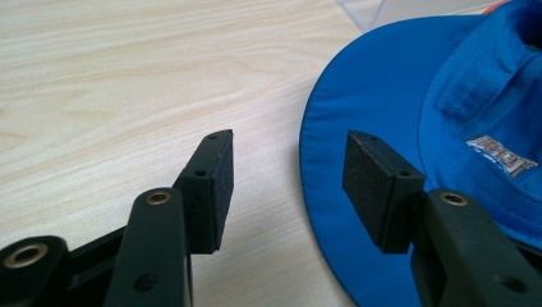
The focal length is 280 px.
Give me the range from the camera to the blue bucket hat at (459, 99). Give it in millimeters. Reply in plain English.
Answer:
About 149mm from the camera.
